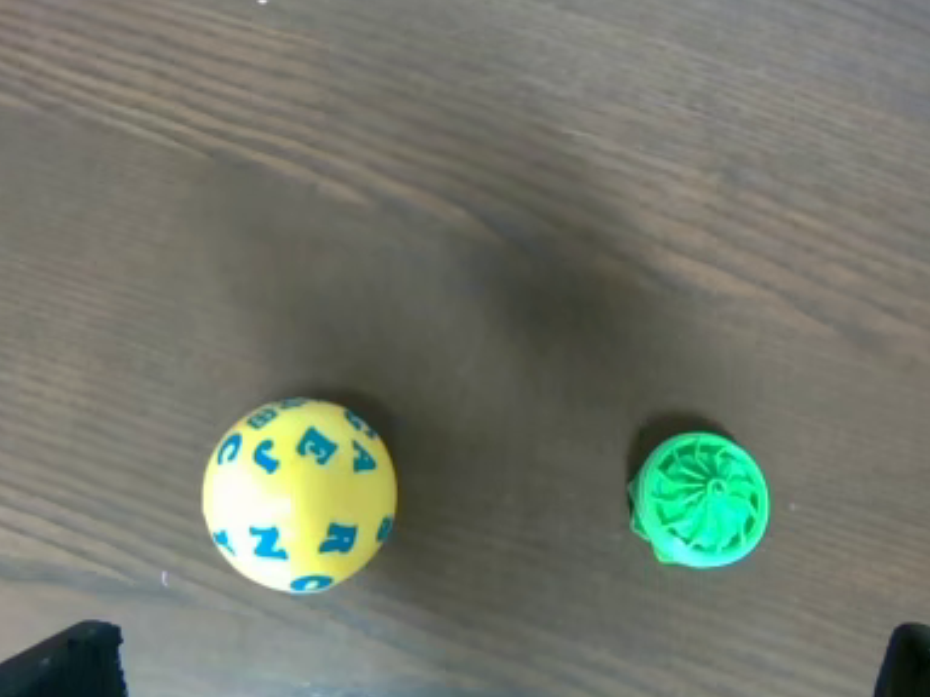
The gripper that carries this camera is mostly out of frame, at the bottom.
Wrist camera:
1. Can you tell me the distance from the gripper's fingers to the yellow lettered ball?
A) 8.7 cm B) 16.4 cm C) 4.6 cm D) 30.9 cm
B)
